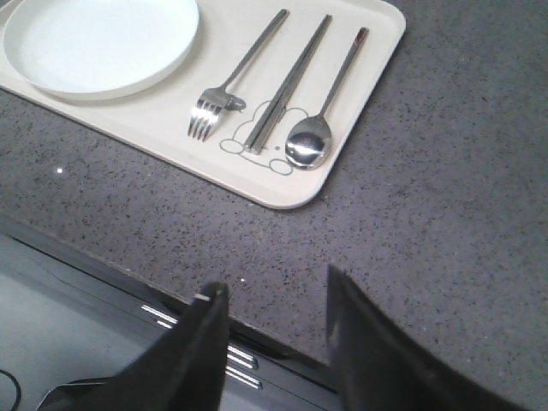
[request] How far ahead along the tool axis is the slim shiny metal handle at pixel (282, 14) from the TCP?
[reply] 38.1 cm
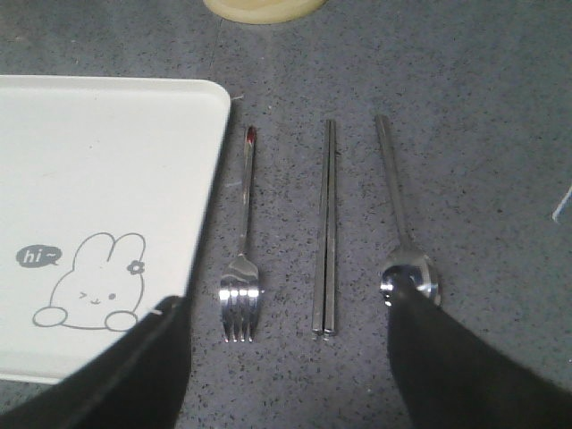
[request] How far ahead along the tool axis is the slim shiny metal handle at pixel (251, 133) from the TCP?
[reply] 26.9 cm
